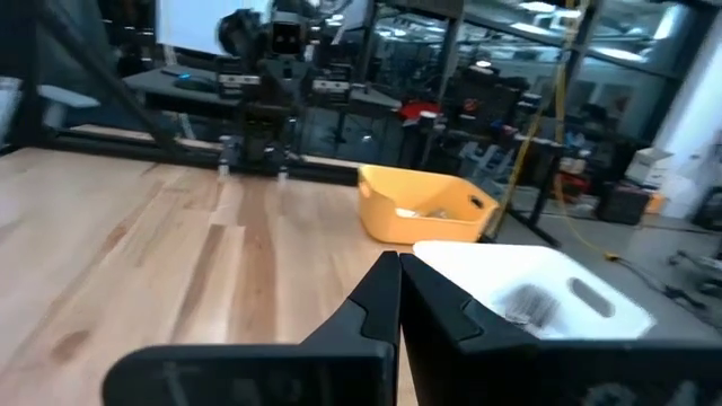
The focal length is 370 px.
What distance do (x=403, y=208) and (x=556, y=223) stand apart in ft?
10.91

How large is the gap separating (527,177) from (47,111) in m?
3.55

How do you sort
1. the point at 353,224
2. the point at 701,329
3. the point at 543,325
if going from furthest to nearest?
1. the point at 701,329
2. the point at 353,224
3. the point at 543,325

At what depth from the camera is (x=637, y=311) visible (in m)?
0.34

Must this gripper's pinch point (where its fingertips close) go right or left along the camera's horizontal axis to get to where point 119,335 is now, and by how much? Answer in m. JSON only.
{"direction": "left", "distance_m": 0.210}

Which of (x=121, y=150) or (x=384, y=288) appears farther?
(x=121, y=150)

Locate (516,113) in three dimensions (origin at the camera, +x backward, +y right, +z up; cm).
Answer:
(-245.1, 99.9, 61.0)

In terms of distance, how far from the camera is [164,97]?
98.1 cm

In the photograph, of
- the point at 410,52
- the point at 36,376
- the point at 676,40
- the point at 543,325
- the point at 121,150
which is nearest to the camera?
the point at 36,376

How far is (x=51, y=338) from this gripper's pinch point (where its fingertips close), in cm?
31.2

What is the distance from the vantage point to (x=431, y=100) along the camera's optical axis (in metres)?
2.77

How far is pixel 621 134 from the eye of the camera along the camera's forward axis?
4.68 metres

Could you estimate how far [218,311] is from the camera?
13.41 inches

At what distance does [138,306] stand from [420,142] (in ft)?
11.84

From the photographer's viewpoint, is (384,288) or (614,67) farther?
(614,67)

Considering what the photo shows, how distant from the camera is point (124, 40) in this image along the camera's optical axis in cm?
303.8

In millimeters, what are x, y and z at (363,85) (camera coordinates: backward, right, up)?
(-1231, -11, 400)

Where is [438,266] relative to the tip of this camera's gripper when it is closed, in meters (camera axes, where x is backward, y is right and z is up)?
(-0.287, 0.066, -0.049)

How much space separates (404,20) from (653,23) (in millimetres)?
3109

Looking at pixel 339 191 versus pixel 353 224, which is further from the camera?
pixel 339 191

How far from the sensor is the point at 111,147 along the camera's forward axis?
25.09 inches

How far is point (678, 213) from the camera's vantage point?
4.57 metres

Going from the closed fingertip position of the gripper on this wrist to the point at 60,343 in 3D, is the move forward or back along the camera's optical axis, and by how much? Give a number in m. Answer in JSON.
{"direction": "forward", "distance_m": 0.165}

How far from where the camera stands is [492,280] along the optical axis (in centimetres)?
42.5

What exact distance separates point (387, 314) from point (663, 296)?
10.693ft

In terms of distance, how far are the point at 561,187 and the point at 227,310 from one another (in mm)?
4252

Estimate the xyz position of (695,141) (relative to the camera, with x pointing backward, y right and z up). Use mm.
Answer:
(-4438, 4012, 768)
